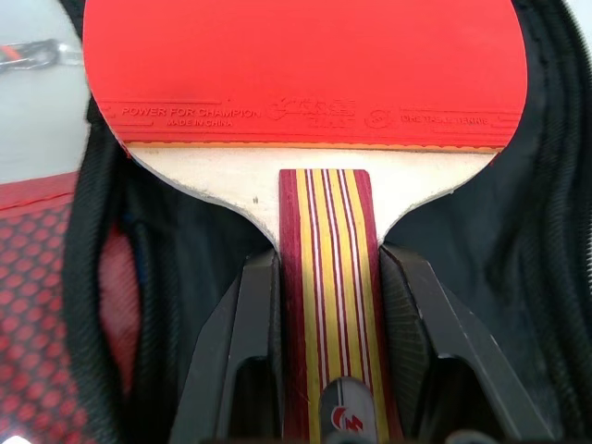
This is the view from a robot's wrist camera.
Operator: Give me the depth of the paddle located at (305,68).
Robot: 0.104 metres
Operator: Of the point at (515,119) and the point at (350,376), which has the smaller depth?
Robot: The point at (350,376)
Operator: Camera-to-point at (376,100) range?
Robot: 0.105 metres
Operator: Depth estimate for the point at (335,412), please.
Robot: 0.073 metres
